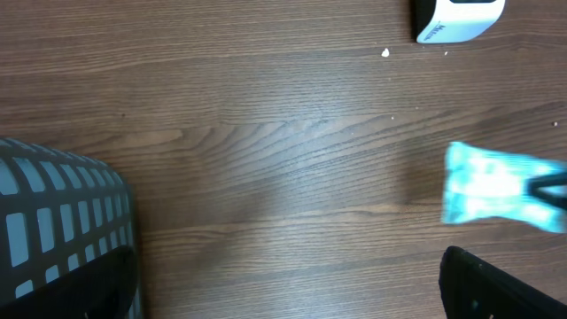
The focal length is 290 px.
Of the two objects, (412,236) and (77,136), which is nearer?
(77,136)

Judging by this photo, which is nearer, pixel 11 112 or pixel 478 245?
pixel 11 112

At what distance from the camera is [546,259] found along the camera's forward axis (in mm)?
412

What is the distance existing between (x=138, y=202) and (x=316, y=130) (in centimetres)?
24.4

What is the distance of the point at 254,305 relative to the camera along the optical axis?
370 mm

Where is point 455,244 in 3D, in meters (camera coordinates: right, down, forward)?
(0.238, 0.117, 0.398)

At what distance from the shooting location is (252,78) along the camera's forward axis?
14.72 inches

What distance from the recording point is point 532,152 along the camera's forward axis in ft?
1.352

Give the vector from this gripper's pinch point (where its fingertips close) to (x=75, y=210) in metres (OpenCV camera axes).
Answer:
(-0.149, 0.002, 0.108)

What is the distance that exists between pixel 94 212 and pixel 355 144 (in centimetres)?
30.0

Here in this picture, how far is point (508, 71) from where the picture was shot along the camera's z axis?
0.410 meters

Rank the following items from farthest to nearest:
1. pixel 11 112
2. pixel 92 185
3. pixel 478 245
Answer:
pixel 478 245 > pixel 11 112 > pixel 92 185

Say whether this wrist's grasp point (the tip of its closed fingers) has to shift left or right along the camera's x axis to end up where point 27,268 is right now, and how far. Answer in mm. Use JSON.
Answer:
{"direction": "left", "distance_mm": 135}

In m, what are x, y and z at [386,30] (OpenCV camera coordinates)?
(0.140, -0.179, 0.393)

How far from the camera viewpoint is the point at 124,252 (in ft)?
0.280

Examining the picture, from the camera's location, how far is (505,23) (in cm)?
41.1

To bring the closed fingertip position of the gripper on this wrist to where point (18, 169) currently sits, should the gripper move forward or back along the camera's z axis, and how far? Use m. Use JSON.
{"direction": "forward", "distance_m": 0.066}

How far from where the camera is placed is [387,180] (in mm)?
390

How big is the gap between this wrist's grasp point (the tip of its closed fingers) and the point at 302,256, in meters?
0.297

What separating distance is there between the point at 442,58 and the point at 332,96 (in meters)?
0.168

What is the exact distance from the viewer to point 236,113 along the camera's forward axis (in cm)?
37.1

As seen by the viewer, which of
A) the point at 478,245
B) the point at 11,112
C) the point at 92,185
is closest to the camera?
the point at 92,185

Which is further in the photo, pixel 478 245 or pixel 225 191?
pixel 478 245

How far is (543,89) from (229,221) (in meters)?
0.487

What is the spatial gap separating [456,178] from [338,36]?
23.1cm

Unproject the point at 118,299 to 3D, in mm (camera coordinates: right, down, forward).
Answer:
(-49, 41, 84)

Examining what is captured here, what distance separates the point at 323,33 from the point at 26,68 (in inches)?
14.72
